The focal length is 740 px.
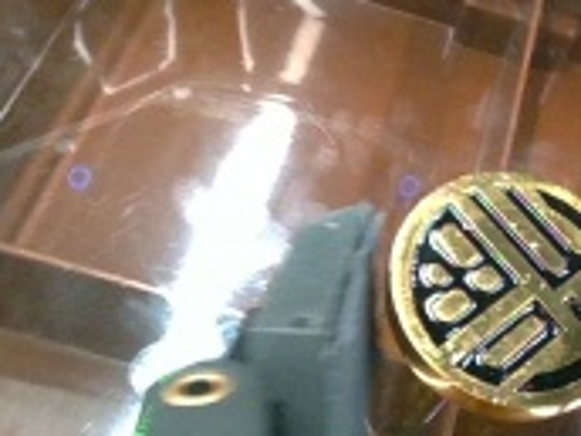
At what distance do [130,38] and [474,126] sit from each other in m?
0.10

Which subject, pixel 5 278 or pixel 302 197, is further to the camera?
pixel 302 197

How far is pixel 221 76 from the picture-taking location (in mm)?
212

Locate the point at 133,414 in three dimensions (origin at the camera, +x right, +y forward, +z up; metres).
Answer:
(-0.033, 0.171, -0.043)

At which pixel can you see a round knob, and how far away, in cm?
(511, 292), 8.9 cm

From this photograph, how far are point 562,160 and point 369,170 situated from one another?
5.5cm

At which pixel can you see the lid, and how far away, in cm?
(150, 160), 19.9 cm

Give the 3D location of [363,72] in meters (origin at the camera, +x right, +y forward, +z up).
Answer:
(0.022, 0.213, 0.042)

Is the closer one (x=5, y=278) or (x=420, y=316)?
(x=420, y=316)

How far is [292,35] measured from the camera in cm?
21.8

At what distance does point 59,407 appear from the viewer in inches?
6.76

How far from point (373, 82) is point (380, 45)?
0.01 m

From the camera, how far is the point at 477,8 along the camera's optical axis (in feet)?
0.67

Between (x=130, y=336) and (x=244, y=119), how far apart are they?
6.9 centimetres

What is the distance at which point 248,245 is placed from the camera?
18.9 cm

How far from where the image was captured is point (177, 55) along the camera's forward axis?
21.5cm

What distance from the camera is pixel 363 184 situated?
7.72 inches

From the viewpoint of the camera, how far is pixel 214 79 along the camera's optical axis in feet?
0.69

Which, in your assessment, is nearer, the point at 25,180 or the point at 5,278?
the point at 5,278
